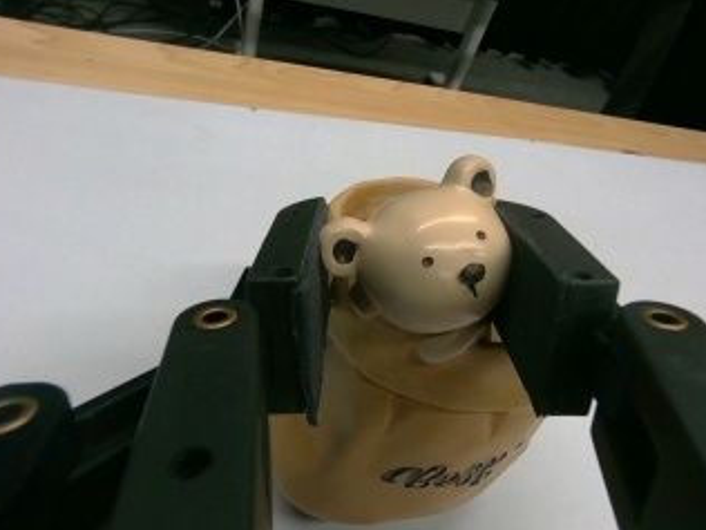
### Could you estimate how far the tan pouch near x=409, y=443 is from the camera? Reply in plain English.
That's 0.101 meters.

### What's the length of the vector from the tan pouch near x=409, y=443 to pixel x=258, y=347? Reply in plain English.
Just about 0.047 meters.

### Is the separation between pixel x=280, y=101 and the camera under 0.2 meters? True or false?
False.

### From where this photo was taken, how far away is pixel x=117, y=341? Reply in plain English.
I'd say 0.171 meters.

### What's the distance from my viewpoint to pixel x=258, y=347? Reply in plain English.
It's 0.071 meters away.

